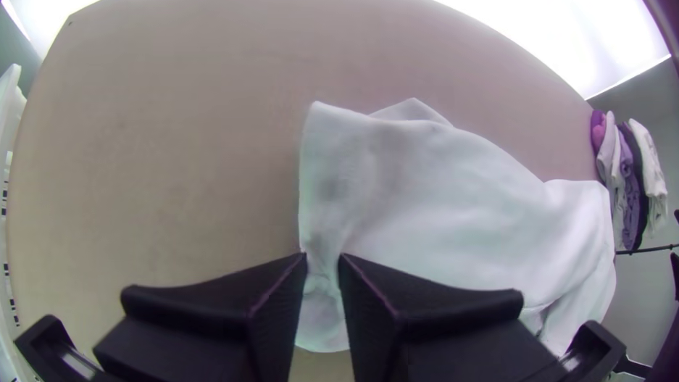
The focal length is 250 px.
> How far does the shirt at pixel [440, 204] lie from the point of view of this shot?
Somewhere near 6.0 in.
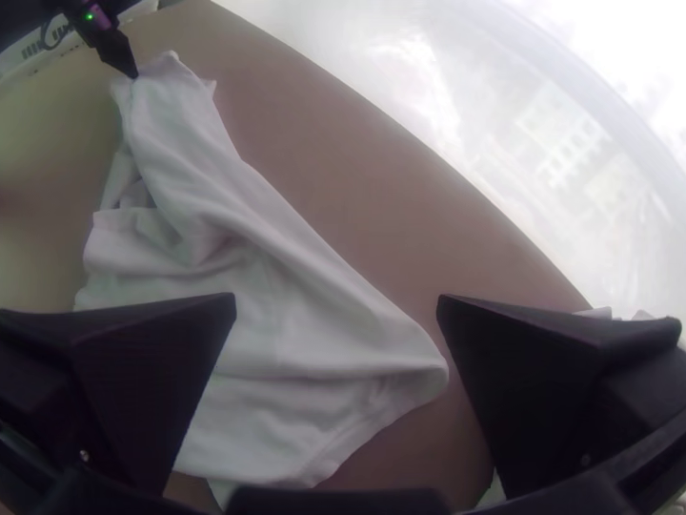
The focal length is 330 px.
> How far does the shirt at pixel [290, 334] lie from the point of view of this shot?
Somewhere near 11.8 in.
